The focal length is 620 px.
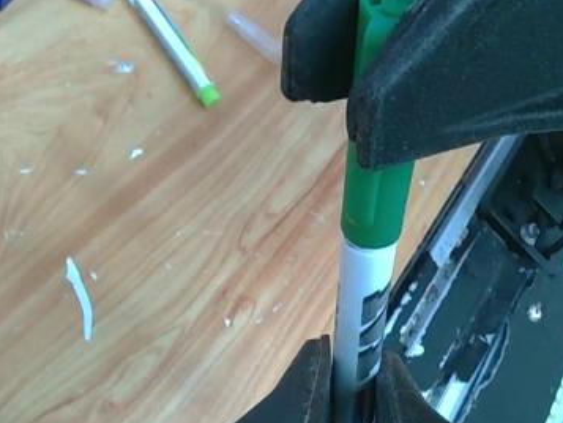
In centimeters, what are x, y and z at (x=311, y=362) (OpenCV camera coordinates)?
(0.6, 3.2, 12.7)

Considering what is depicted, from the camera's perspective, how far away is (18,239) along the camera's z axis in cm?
25.3

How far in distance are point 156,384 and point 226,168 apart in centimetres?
10.8

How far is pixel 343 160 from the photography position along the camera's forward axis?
34.1 centimetres

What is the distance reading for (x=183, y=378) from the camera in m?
0.258

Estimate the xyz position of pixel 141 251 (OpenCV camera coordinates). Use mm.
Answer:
(-59, 18, 272)

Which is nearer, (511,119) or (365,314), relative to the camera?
(511,119)

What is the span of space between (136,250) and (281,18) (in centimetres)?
16.4

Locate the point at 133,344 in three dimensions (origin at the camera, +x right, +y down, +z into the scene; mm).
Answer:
(-60, 55, 255)

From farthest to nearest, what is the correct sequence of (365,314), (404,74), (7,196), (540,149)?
(540,149)
(7,196)
(365,314)
(404,74)

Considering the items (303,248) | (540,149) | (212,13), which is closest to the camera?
(303,248)

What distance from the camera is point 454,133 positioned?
0.290 feet

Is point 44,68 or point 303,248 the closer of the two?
point 44,68

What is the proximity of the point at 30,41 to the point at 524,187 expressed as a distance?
29.0 cm

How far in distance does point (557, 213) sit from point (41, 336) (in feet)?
1.032

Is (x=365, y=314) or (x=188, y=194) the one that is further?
(x=188, y=194)

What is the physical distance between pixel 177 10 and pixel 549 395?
0.296 m

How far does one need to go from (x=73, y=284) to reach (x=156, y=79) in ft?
0.357

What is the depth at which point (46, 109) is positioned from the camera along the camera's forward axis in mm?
279

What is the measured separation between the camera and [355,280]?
4.59 inches

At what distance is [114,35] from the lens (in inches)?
12.10

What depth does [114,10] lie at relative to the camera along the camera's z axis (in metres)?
0.313

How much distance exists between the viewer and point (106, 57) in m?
0.301
